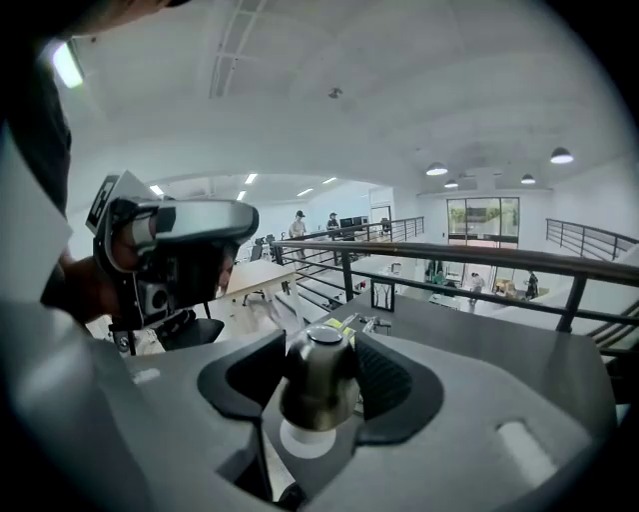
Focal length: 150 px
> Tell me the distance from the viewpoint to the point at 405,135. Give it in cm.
Its depth is about 310.3 cm.
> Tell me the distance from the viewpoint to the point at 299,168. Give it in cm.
Its depth is about 240.6 cm.
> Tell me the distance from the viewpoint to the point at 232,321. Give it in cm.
Its depth is about 204.4 cm.
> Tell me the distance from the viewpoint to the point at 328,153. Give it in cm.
Its depth is about 267.3 cm.
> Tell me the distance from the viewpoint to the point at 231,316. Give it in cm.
Its depth is about 217.3 cm.
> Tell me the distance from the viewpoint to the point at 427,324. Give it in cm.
Its depth is about 51.5 cm.
